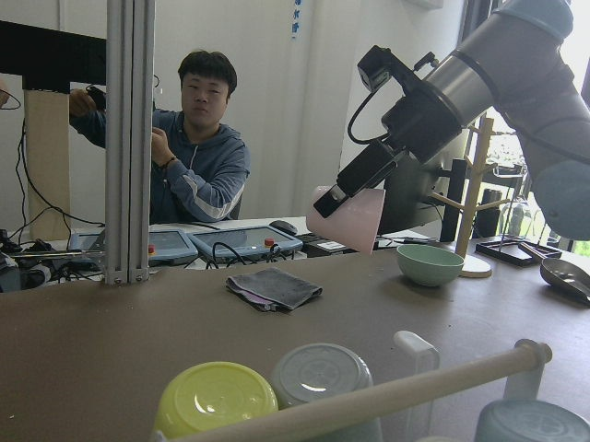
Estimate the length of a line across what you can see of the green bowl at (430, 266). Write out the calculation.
Actual size ≈ 11.8 cm
Edge pixels: (397, 259), (459, 272)
Size in pixels = sqrt((459 - 397)^2 + (272 - 259)^2) = 63 px
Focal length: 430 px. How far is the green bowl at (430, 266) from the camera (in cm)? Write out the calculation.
Distance from the camera = focal length * actual size / size in pixels = 430 * 11.8 / 63 = 80.5 cm
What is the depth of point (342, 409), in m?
0.187
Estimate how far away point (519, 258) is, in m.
1.108
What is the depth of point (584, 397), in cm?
53.3
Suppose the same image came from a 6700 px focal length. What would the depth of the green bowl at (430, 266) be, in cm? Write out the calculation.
Distance from the camera = focal length * actual size / size in pixels = 6700 * 11.8 / 63 = 1254.9 cm
